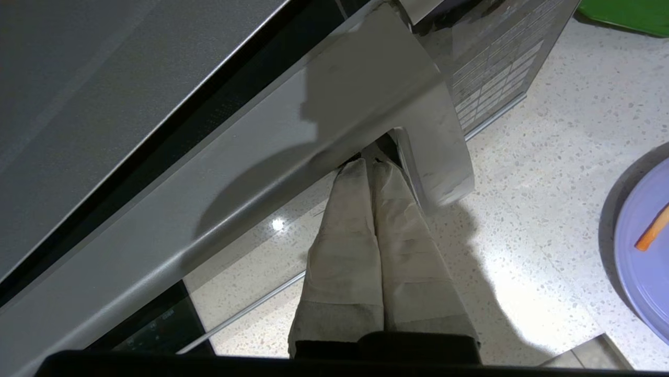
Is point (556, 354) less than 20 cm out from the lens? Write 1 for yes and 0 for no.
Answer: 0
Is point (556, 93) less than 70 cm out from the lens? Write 1 for yes and 0 for no.
Answer: 1
Is point (646, 319) less than 70 cm out from the lens? Write 1 for yes and 0 for no.
Answer: 1
Is point (626, 331) less than 50 cm out from the lens? Write 1 for yes and 0 for no.
Answer: 1
Is point (569, 85) less than 10 cm out from the lens? Write 1 for yes and 0 for no.
Answer: 0
Is point (546, 241) less than 25 cm out from the lens? Write 1 for yes and 0 for no.
Answer: 0
